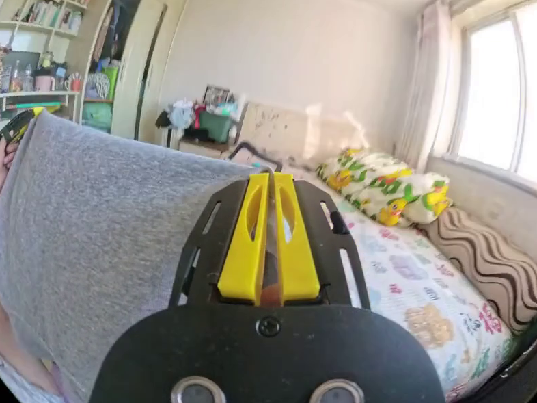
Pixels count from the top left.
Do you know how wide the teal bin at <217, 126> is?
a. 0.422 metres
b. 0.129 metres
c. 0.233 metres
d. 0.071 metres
a

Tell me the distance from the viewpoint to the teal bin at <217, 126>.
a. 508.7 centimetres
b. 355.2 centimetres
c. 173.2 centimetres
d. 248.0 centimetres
d

